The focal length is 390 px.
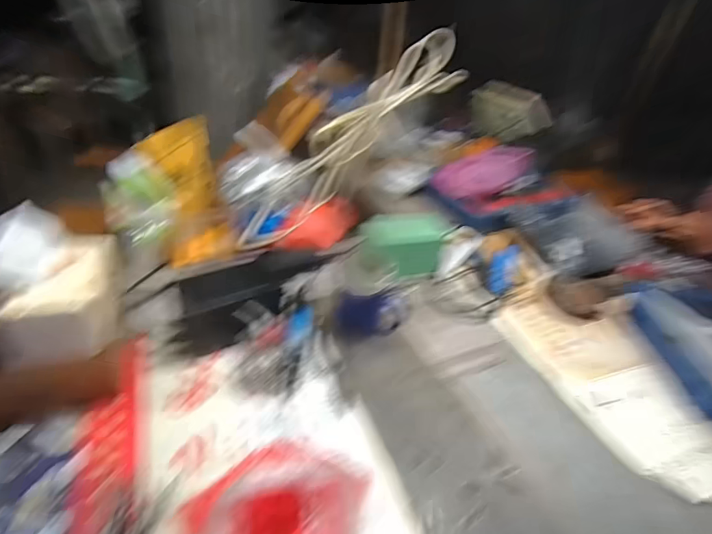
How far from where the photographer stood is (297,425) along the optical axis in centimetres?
53.1

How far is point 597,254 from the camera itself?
0.980m

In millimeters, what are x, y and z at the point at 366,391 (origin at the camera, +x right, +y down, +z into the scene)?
(16, 184, 575)

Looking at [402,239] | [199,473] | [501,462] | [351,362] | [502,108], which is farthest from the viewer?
[502,108]

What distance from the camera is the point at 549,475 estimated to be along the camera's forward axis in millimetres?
505

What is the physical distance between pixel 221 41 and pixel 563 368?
157.5 cm

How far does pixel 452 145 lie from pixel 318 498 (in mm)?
1417

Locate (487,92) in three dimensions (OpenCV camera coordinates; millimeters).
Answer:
(486, -644, 1437)

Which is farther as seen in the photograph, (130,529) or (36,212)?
(36,212)

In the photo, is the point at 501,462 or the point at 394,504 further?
the point at 501,462

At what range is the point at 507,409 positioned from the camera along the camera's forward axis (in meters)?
0.591

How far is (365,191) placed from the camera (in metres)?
1.175

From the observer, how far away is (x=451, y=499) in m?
0.471

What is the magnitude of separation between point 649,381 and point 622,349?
0.104m

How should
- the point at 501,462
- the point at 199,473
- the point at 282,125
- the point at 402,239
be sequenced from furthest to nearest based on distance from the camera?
the point at 282,125
the point at 402,239
the point at 501,462
the point at 199,473

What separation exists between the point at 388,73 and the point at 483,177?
0.581m

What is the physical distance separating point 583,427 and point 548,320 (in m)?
0.229

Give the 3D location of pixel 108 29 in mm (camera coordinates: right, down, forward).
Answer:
(-1157, -1111, 1821)

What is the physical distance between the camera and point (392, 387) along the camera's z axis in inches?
23.30

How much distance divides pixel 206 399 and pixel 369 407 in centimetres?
22.9

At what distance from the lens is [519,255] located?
3.121 feet

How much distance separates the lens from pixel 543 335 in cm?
73.6

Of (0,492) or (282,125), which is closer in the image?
(0,492)
